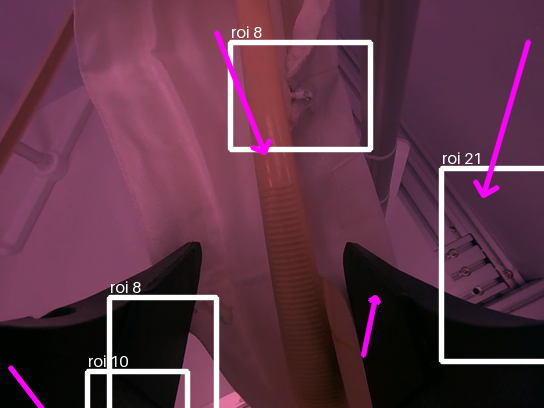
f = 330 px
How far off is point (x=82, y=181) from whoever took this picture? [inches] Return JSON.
{"result_in": 25.6}

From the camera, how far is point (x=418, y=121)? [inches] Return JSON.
{"result_in": 21.4}

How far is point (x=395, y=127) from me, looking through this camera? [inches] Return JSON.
{"result_in": 6.8}

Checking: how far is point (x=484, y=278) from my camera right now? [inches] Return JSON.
{"result_in": 18.4}

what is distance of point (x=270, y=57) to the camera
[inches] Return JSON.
{"result_in": 4.6}

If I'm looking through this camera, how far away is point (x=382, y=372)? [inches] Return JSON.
{"result_in": 3.8}

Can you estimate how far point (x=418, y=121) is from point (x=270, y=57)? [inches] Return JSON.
{"result_in": 19.5}

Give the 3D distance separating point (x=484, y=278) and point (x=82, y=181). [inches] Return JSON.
{"result_in": 28.3}

